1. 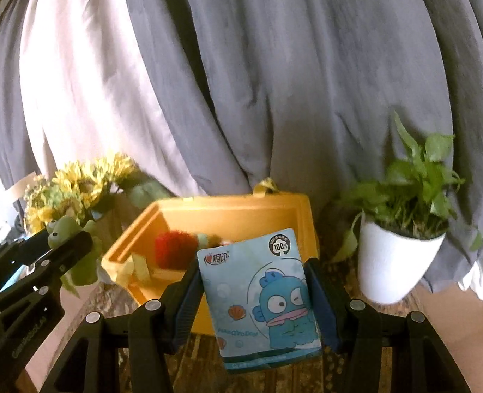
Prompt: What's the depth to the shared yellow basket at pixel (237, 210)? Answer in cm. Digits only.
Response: 37.4

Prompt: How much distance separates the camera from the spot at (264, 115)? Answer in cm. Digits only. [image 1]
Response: 34.9

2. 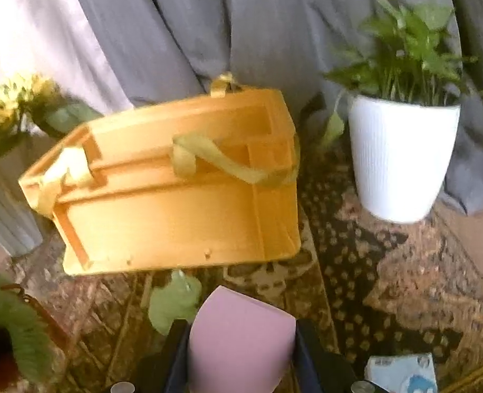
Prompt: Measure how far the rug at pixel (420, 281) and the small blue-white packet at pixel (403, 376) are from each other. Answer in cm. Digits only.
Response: 13.4

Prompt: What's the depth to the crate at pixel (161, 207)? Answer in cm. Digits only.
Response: 31.5

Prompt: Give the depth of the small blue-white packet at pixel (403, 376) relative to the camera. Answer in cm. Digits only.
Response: 18.3

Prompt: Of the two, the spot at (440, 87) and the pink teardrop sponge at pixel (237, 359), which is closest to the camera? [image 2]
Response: pink teardrop sponge at pixel (237, 359)

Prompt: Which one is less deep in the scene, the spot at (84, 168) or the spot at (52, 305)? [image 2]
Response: spot at (84, 168)

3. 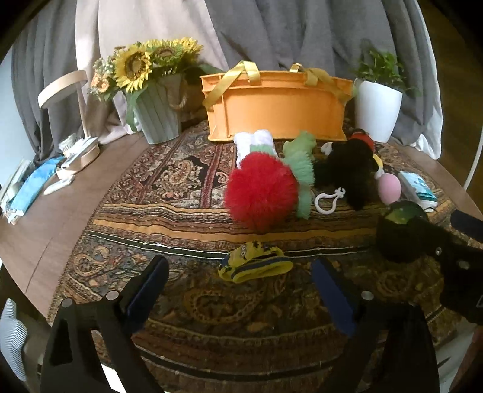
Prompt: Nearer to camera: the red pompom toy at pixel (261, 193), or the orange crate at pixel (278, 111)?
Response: red pompom toy

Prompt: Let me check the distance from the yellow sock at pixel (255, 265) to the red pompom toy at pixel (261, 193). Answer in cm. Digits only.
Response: 6.0

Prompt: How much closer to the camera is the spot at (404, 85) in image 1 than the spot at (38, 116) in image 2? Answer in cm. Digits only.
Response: 21.1

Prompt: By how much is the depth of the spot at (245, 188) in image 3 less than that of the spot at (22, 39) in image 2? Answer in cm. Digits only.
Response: 23.1

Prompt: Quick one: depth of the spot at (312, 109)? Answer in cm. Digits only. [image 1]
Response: 28.1

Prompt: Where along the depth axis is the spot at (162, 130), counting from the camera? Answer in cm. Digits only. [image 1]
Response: 45.4

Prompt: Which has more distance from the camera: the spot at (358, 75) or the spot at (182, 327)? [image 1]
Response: spot at (358, 75)

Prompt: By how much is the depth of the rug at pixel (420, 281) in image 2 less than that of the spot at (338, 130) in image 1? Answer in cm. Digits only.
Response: 7.4

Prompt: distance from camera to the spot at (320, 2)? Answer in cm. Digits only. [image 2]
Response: 42.1

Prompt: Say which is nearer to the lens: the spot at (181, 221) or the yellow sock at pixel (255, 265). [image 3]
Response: yellow sock at pixel (255, 265)

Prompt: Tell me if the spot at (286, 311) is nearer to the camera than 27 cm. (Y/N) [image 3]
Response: Y.

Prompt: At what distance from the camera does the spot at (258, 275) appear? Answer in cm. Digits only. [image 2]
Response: 33.2

